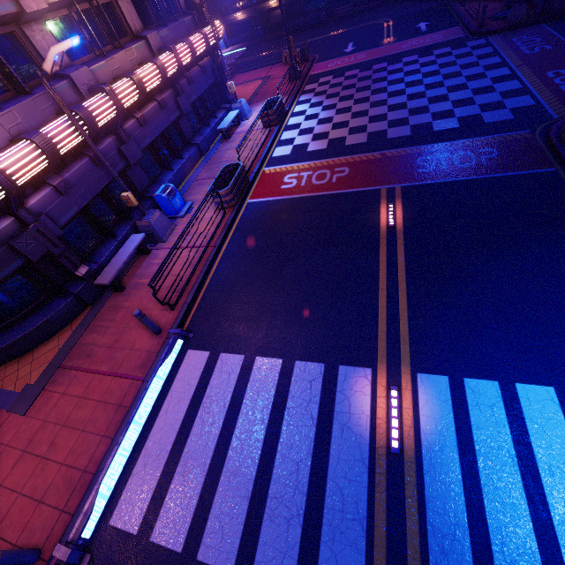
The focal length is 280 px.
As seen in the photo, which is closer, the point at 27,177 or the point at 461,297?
the point at 461,297

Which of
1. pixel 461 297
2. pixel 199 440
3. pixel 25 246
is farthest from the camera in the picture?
pixel 25 246

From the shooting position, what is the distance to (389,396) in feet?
18.8

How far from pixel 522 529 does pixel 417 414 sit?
6.29 ft

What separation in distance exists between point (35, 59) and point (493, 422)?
15545 millimetres

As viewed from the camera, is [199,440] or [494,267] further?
[494,267]

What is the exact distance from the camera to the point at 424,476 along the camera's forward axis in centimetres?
481

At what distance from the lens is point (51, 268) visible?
9.19 meters

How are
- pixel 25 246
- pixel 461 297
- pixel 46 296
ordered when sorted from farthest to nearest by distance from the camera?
pixel 46 296 → pixel 25 246 → pixel 461 297

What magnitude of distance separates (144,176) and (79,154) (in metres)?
3.35

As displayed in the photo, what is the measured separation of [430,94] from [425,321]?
526 inches

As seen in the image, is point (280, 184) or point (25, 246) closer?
point (25, 246)

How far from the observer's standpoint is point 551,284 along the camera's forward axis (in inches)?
250

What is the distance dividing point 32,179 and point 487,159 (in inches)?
574

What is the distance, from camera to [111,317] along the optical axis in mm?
9297

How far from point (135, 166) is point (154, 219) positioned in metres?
3.28

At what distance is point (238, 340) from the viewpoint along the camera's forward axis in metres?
7.62

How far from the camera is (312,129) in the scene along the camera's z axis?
49.6 ft

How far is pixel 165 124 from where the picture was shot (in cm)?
1351

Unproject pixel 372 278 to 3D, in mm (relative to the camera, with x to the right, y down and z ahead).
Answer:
(2486, -109, 7762)

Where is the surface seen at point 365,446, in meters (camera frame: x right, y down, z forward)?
(1.55, 3.08, 5.31)

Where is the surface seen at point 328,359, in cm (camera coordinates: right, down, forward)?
(108, 180, 659)

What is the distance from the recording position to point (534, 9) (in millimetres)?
17469
